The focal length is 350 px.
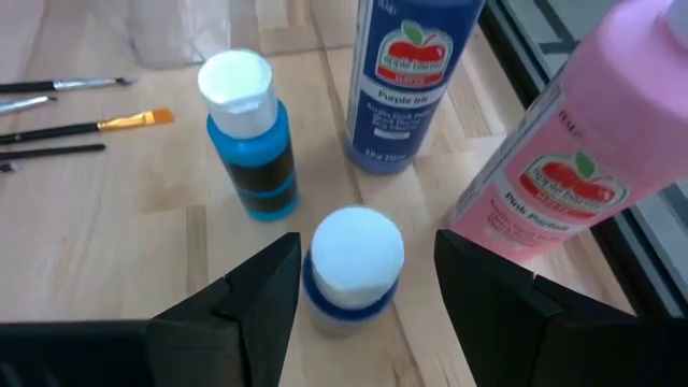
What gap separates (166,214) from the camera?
0.675 feet

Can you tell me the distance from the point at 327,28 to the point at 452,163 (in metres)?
0.151

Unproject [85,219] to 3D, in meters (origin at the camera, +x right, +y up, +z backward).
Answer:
(-0.149, -0.017, -0.202)

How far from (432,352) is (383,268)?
106mm

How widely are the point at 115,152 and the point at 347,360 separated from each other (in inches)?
7.52

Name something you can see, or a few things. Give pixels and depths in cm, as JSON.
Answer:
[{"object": "blue bottle", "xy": [414, 75], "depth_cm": 14.7}, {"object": "tall pink bottle", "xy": [581, 161], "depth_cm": 10.6}, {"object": "short dark bottle", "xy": [354, 267], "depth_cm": 10.0}, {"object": "short teal bottle", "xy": [249, 141], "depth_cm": 14.1}]

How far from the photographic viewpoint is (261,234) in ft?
0.665

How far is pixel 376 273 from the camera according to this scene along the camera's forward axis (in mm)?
99

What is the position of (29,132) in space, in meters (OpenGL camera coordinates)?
(-0.200, 0.037, -0.222)

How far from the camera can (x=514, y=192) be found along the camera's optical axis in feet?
0.447

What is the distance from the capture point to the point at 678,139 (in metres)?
0.086

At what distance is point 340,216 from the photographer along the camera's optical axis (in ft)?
0.342

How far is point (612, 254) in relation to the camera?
0.669 ft

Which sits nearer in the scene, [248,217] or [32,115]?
[248,217]

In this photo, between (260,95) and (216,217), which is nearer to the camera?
(260,95)

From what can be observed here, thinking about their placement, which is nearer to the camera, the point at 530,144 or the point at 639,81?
the point at 639,81

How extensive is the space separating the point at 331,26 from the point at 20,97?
0.228 metres

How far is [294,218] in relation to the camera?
0.208 meters
